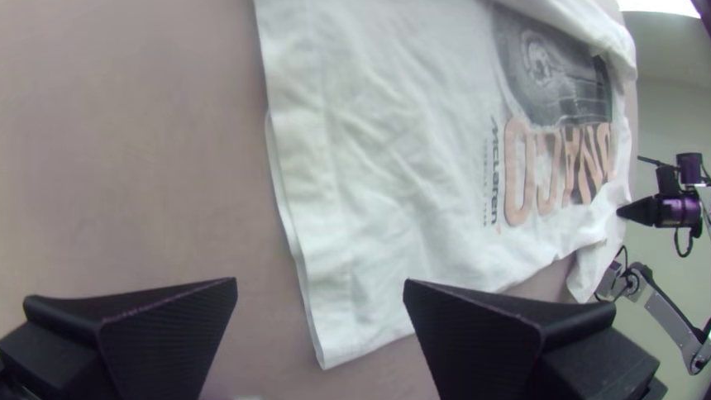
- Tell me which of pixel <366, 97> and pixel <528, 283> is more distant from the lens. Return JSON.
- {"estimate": "pixel <528, 283>"}
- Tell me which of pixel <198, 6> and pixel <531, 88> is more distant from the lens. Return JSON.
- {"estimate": "pixel <531, 88>"}
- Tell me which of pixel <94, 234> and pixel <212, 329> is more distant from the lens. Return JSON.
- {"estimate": "pixel <94, 234>"}
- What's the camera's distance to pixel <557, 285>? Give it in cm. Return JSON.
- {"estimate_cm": 33.1}
